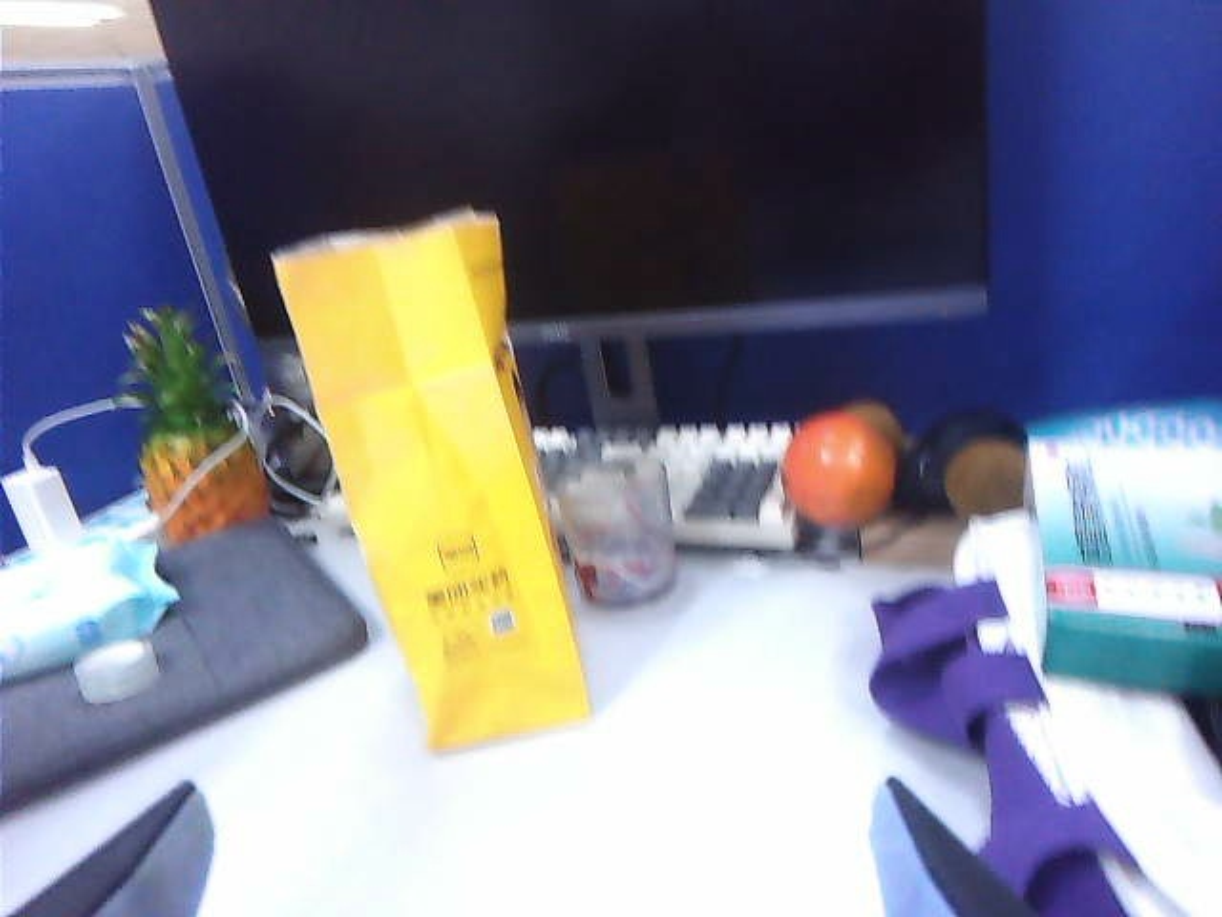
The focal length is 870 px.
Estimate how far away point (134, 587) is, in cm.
64.5
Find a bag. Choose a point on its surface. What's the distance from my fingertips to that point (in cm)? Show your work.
Where the fingertips would meet: pixel (540, 794), depth: about 9.6 cm
Bag: pixel (428, 480), depth: about 44.0 cm
Forward = object depth - fingertip depth = 44.0 - 9.6 = 34.4 cm
Right of the fingertips: about -8.9 cm
Down from the fingertips: about -2.5 cm
Total distance = sqrt(forward^2 + right^2 + down^2) = sqrt(34.4^2 + (-8.9)^2 + (-2.5)^2) = 35.6 cm
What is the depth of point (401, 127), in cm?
65.6
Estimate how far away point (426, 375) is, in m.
0.423
